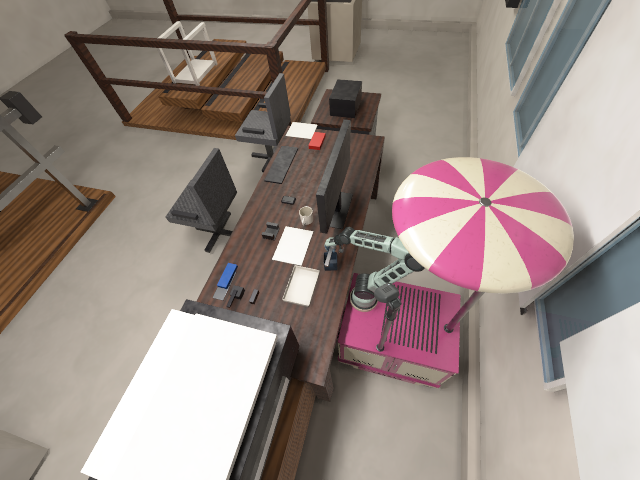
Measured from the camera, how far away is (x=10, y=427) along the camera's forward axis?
7.817ft

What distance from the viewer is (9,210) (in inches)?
142.06

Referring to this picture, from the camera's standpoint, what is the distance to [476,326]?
2.43 meters

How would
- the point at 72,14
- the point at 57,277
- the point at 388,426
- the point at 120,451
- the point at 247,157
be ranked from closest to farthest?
the point at 120,451
the point at 388,426
the point at 57,277
the point at 247,157
the point at 72,14

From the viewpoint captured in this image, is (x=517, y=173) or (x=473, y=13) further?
(x=473, y=13)

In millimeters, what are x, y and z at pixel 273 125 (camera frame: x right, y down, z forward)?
(-476, -1172, 3139)

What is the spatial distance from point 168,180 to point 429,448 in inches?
151.39

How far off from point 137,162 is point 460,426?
4.57m

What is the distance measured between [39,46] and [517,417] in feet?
29.16

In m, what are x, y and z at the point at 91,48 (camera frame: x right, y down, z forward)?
(-4.620, -3.872, 6.202)

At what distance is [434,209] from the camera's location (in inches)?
41.34

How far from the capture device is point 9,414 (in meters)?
2.44

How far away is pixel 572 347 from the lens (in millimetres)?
1194

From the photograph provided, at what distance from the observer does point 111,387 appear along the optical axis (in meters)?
2.50

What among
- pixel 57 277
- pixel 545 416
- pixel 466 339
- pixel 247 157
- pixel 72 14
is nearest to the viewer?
pixel 545 416

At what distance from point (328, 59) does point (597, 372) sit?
5.21 meters

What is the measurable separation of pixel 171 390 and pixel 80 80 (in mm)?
6527

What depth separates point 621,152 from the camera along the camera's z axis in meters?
1.12

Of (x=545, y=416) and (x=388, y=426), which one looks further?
(x=388, y=426)

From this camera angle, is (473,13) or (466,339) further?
(473,13)

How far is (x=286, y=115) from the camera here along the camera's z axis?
338.4 cm

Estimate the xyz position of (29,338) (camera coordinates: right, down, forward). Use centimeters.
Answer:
(-263.8, 89.4, 278.6)

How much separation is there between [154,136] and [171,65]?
6.812 ft
